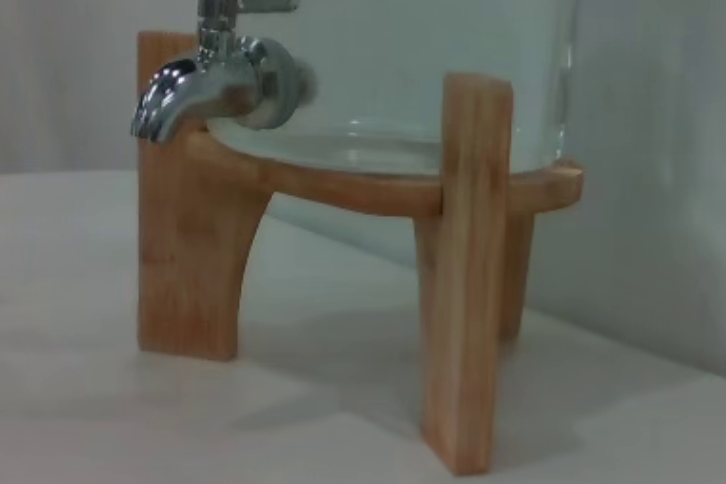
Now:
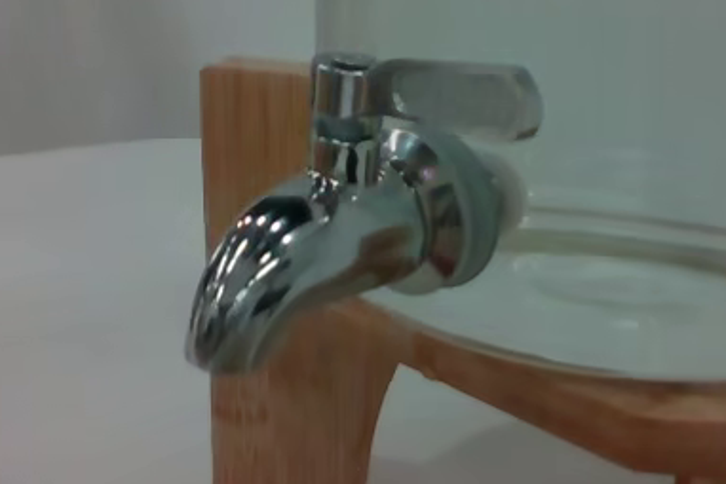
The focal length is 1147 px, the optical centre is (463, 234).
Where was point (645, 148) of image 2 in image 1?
[373, 47]
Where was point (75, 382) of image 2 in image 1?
[41, 287]
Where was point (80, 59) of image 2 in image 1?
[36, 121]
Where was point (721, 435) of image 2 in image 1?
[411, 192]
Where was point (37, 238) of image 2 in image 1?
[7, 222]
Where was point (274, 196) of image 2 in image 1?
[177, 61]
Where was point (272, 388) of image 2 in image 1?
[179, 237]
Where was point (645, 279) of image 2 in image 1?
[378, 122]
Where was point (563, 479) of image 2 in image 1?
[377, 334]
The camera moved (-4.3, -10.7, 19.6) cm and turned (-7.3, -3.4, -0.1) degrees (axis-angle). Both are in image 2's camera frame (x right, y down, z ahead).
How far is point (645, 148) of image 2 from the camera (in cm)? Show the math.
Same point in image 1: (373, 47)
Lens distortion: small
Corrected for the turn = (373, 47) rotated by (7.3, 3.4, 0.1) degrees = (440, -106)
Disparity in y = -106 - 148 = -254 px
Pixels from centre = -106 - 234 = -340 px
Depth = (focal length × move down - pixels from centre × move ahead) / disparity = (1147 × (-10.7) - (-340) × 19.6) / (-254) = (-12272.9 - (-6664)) / (-254) = -5608.9 / (-254) = 22.1 cm
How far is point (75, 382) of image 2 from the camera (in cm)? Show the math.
Same point in image 1: (41, 287)
Lens distortion: small
Corrected for the turn = (41, 287) rotated by (7.3, 3.4, 0.1) degrees = (116, 140)
Disparity in y = 140 - 382 = -242 px
Pixels from centre = 140 - 234 = -94 px
Depth = (focal length × move down - pixels from centre × move ahead) / disparity = (1147 × (-10.7) - (-94) × 19.6) / (-242) = (-12272.9 - (-1842.4)) / (-242) = -10430.5 / (-242) = 43.1 cm
